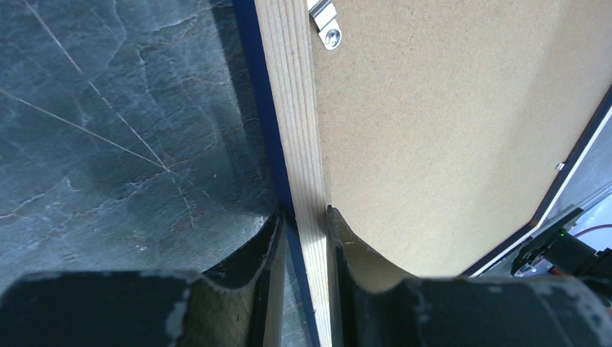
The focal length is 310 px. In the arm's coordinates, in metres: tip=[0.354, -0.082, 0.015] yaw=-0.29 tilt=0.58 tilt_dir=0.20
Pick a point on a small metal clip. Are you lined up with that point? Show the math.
Small metal clip: pixel (330, 36)
Going straight down, the gripper lands at: (301, 206)
Gap right in the picture ≈ 0.009 m
Gap up in the picture ≈ 0.079 m
Picture right, in the arm's axes = (cos(yaw), sin(yaw)) = (cos(-0.29), sin(-0.29)) = (0.958, -0.286)
Picture up, in the arm's axes = (-sin(yaw), cos(yaw)) = (0.286, 0.958)
Move = gap right · picture right + gap up · picture up = 0.009 · (0.958, -0.286) + 0.079 · (0.286, 0.958) = (0.031, 0.073) m
New position = tip + move = (0.354, -0.082) + (0.031, 0.073) = (0.385, -0.009) m
Length of the move = √(0.031² + 0.073²) = 0.079 m
Lined up (within 0.02 m)? 0.079 ≥ 0.02, so no
